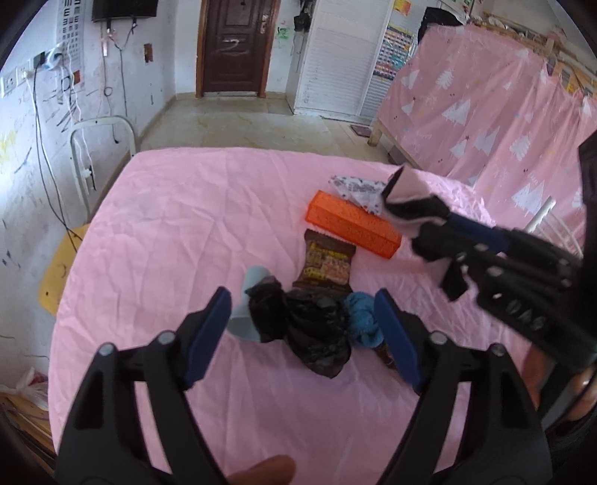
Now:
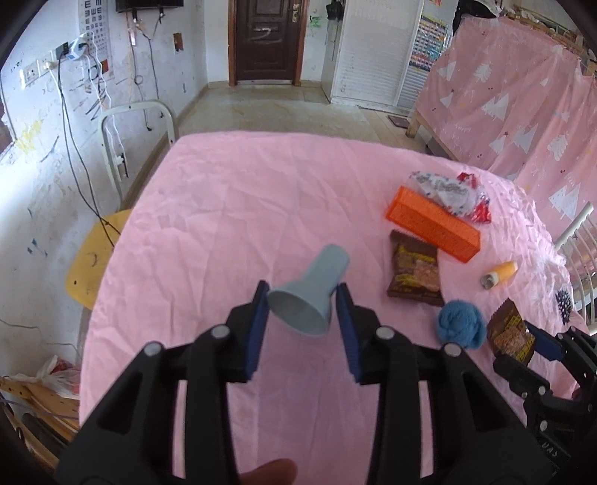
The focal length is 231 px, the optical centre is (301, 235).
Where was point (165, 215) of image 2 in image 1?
[117, 223]
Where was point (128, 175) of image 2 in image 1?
[96, 188]
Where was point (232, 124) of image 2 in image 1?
[196, 136]
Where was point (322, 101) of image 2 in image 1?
[285, 112]
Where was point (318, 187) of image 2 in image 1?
[245, 196]
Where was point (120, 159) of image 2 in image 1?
[88, 171]
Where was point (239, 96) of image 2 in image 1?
[204, 107]
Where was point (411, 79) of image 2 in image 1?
[375, 88]
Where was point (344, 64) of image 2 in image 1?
[308, 75]
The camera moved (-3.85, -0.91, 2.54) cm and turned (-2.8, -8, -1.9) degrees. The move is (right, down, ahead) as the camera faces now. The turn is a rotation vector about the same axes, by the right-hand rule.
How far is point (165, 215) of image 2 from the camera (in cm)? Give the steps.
Match in image 1: (117, 223)
Lens distortion: too large to triangulate
Depth by eye ≈ 16.5 cm
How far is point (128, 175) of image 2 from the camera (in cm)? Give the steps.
Match in image 1: (96, 188)
Lens distortion: too large to triangulate
Depth by eye ≈ 101.4 cm
